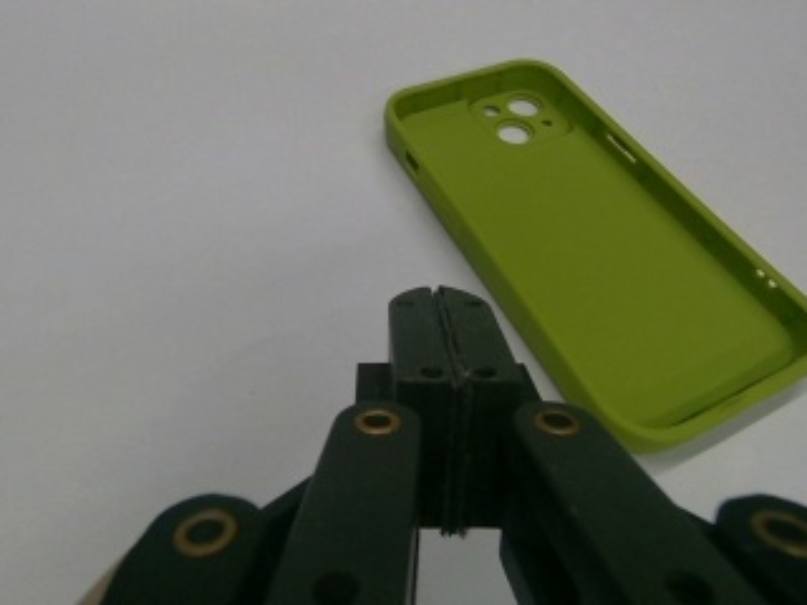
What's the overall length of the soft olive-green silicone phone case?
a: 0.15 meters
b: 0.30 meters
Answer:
a
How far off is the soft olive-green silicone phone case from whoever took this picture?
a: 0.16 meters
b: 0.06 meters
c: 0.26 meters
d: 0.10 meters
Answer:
a
